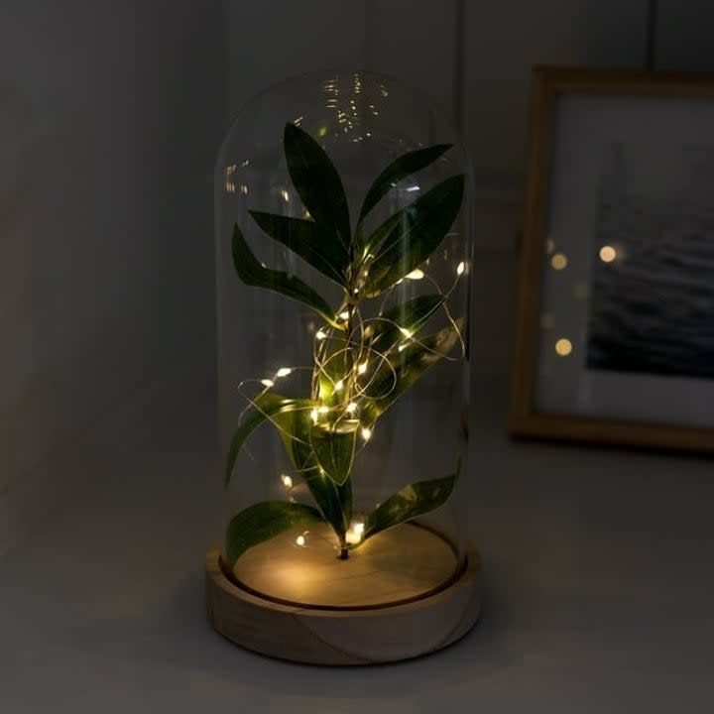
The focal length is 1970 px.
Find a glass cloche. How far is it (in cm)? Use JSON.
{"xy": [342, 342], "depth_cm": 90.6}
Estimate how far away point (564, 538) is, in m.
0.987
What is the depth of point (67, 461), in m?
1.043
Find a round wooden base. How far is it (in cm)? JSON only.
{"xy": [343, 621], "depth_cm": 83.4}
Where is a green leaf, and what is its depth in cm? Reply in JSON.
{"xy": [312, 470], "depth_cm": 90.4}
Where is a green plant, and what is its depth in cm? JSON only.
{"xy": [347, 341], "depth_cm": 90.1}
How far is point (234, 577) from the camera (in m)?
0.883
